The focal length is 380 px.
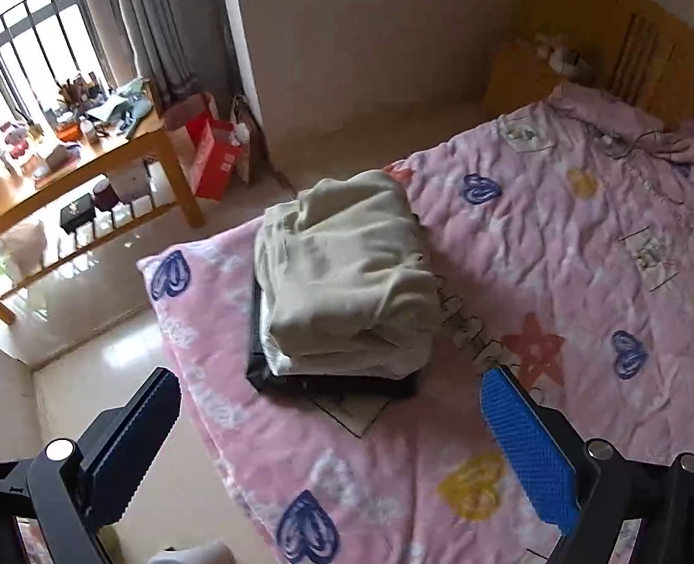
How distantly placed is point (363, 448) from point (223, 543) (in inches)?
26.27

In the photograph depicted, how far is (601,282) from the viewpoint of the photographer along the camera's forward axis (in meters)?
0.752

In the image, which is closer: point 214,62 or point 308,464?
point 308,464

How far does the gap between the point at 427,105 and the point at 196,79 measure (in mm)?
1225

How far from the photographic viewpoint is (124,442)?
0.082 meters

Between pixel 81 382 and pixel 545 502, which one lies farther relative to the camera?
pixel 81 382

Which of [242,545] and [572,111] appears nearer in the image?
[242,545]

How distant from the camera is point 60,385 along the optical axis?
1.101 meters

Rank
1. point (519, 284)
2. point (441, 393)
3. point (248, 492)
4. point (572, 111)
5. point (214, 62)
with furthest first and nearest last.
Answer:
point (214, 62) > point (572, 111) > point (519, 284) > point (441, 393) > point (248, 492)

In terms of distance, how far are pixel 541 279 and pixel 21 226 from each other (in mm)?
1836

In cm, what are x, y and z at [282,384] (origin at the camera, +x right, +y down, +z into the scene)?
(-11.1, 18.0, 63.1)

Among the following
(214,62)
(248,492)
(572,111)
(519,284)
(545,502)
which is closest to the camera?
(545,502)

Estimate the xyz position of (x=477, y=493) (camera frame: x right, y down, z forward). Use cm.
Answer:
(22.7, 36.2, 54.2)

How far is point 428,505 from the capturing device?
538 mm

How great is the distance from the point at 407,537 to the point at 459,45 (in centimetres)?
206.7

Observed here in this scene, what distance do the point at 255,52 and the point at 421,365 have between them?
1.203 meters

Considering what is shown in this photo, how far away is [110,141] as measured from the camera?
105.6cm

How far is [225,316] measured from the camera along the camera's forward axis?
72.1 cm

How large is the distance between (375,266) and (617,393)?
1.919ft

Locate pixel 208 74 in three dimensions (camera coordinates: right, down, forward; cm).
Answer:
(-66.5, -100.6, 154.1)

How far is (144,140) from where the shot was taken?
1074mm

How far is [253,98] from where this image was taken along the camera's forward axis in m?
1.359

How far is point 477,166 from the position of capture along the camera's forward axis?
96.0cm
